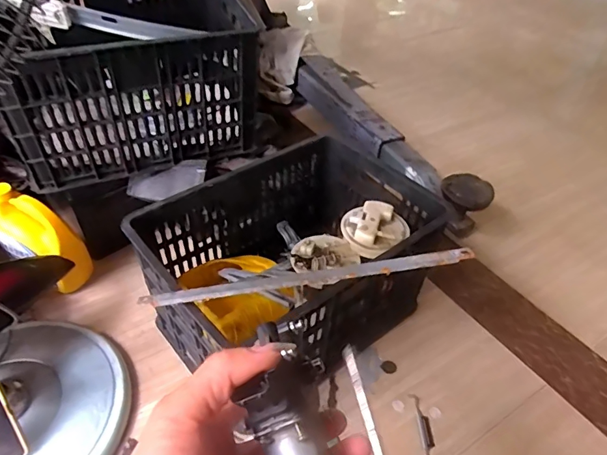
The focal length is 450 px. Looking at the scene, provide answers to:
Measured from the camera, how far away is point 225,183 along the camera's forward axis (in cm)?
84.6

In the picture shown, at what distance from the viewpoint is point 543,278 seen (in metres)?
1.094

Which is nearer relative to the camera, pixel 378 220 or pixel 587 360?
pixel 378 220

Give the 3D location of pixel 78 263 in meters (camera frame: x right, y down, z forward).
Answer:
(-0.481, 0.079, 0.955)

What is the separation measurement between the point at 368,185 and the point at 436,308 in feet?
1.013

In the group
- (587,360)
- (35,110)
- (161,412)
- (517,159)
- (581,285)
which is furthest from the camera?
(517,159)

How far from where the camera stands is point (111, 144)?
876mm

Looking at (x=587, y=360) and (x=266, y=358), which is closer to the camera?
(x=266, y=358)

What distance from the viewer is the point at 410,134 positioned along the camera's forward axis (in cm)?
157.3

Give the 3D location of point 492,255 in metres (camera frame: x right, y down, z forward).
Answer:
(0.478, 0.073, 1.153)

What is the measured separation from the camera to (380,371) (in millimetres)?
867

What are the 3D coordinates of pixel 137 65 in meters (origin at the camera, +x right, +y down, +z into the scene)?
(-0.282, -0.272, 0.783)

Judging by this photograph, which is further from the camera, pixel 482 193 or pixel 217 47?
pixel 482 193

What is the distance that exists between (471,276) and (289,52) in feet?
3.438

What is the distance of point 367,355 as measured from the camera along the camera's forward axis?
88.9cm

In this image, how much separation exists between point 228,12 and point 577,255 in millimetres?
1018

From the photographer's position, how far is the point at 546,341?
0.981 m

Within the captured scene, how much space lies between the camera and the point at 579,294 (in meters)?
1.051

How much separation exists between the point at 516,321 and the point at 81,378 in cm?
90.7

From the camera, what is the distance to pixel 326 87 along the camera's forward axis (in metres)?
1.507

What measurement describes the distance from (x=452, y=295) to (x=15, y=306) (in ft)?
2.917

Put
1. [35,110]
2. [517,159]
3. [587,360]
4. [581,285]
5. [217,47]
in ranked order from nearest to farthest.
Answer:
[35,110], [217,47], [587,360], [581,285], [517,159]

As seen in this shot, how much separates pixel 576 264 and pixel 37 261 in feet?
3.894
